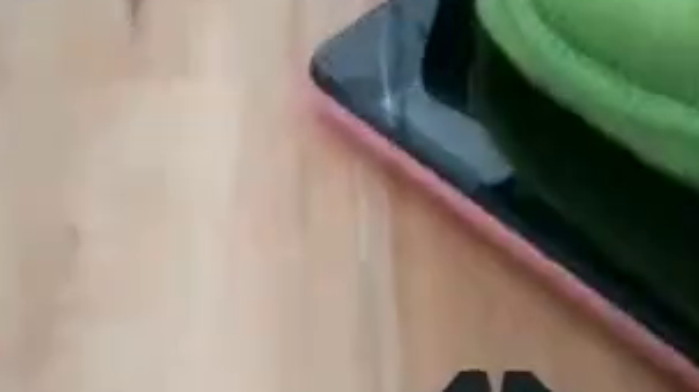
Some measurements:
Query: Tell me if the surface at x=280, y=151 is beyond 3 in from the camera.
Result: Yes.
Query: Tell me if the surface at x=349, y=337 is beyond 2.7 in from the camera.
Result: Yes.
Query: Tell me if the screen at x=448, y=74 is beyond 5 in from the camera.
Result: Yes.
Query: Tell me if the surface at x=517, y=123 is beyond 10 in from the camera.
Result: No.
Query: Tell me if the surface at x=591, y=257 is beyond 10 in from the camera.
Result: No.
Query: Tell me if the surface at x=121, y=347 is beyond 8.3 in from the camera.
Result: No.
